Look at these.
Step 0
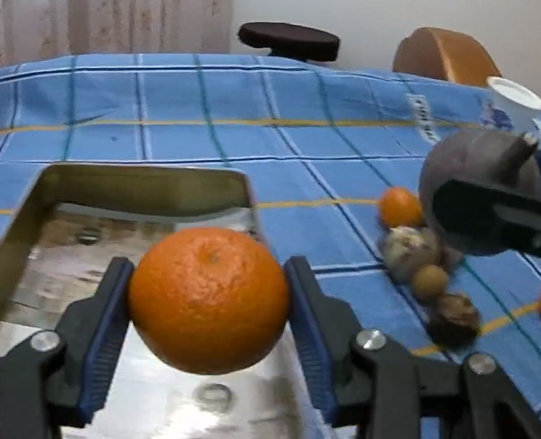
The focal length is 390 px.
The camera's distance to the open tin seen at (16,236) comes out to 19.8 cm.
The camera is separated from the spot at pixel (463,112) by 55.1 cm.
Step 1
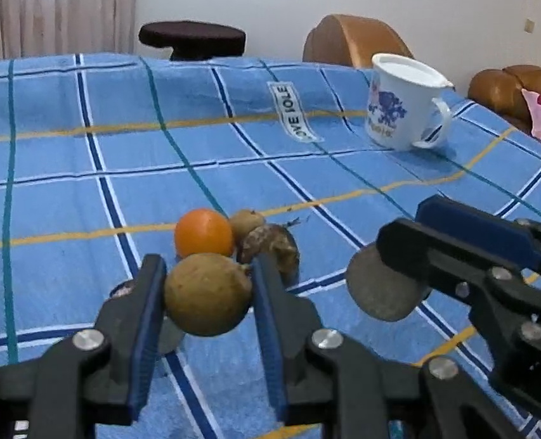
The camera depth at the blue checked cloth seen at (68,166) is 29.7 cm.
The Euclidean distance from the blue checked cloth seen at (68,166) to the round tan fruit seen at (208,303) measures 25.4 cm.
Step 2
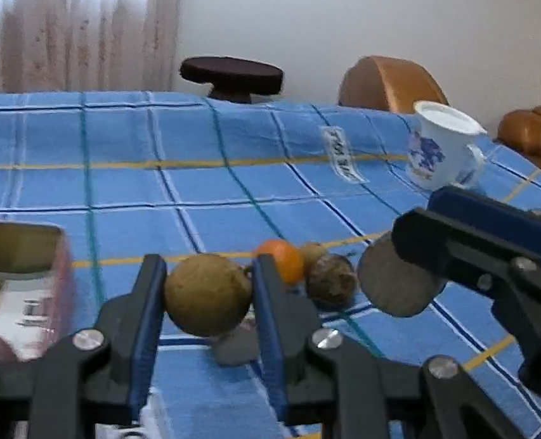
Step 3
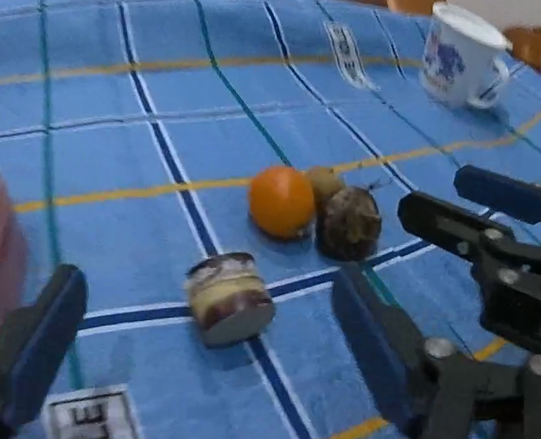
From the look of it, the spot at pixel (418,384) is 7.1 cm from the camera.
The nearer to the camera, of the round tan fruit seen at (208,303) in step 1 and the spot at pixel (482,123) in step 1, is the round tan fruit seen at (208,303) in step 1.
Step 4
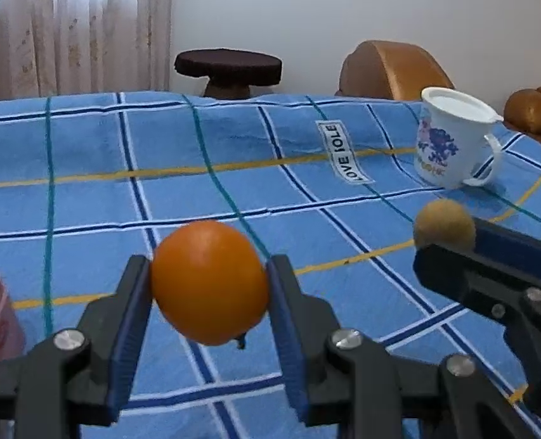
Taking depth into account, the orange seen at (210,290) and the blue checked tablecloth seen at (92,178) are 28.0 cm apart.
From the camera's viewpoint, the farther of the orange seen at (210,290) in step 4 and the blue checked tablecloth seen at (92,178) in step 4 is the blue checked tablecloth.
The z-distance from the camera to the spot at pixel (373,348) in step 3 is 8.7 cm.
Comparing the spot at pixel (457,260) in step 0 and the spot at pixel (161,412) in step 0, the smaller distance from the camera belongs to the spot at pixel (161,412) in step 0.
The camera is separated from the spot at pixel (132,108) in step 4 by 37.3 cm.
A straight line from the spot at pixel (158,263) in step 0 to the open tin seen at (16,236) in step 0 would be 15.5 cm long.
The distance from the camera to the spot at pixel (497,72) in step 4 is 227.0 cm.
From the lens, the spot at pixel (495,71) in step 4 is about 227.2 cm away.
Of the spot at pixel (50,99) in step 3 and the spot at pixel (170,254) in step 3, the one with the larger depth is the spot at pixel (50,99) in step 3.
